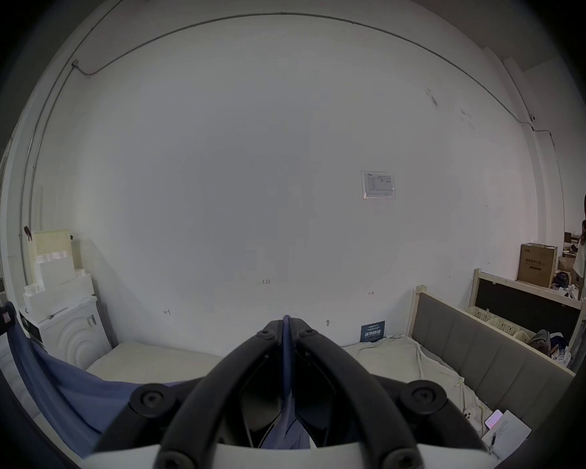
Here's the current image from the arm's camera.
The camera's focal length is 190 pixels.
**What's the z-distance of point (377, 255) from the camera in centimetres?**
103.2 centimetres.

**distance camera point (385, 208)
(in centimetres)**
102.6 centimetres.

**What depth does the camera see point (159, 170) at in centimetres?**
87.8 centimetres.

**Find the depth of point (363, 109). (in centimetres)**
99.3 centimetres.

**I'd like the distance from the camera to point (327, 137). (in centimetres)**
97.7 centimetres.

